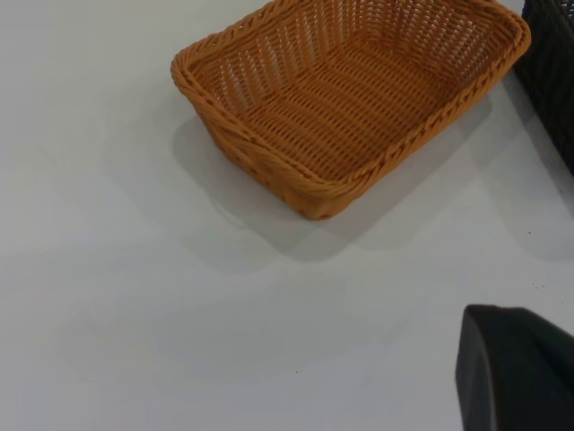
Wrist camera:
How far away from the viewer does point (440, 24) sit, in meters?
I'd estimate 0.558 meters.
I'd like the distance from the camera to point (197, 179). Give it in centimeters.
The depth is 48.7 centimeters.
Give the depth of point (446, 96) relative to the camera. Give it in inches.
Approximately 21.9 inches.
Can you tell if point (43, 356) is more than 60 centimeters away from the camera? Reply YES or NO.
NO.
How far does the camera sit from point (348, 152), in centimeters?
It's roughly 51.0 centimeters from the lens.
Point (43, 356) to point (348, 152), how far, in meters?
Close to 0.302 meters.
